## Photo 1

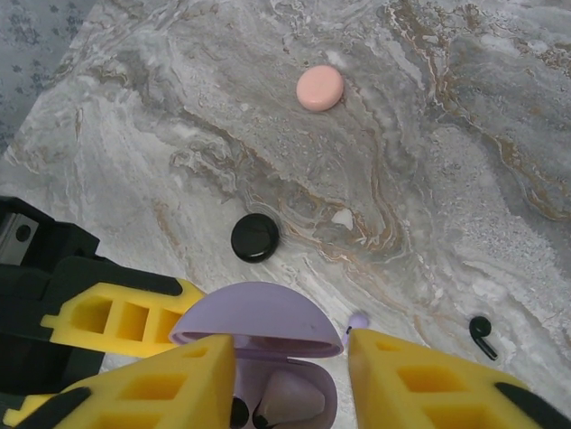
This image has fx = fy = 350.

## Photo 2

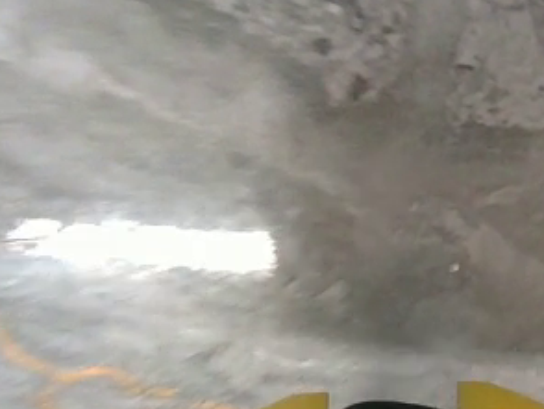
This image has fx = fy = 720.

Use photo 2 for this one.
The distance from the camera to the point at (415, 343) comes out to 10.4 cm.
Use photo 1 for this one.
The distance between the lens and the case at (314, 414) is 9.6 cm.
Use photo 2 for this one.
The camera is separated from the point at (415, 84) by 8.7 cm.
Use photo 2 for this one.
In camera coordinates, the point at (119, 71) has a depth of 9.6 cm.
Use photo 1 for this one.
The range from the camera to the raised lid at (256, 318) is 8.9 cm.
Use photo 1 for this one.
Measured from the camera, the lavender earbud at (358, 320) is 30.3 cm away.
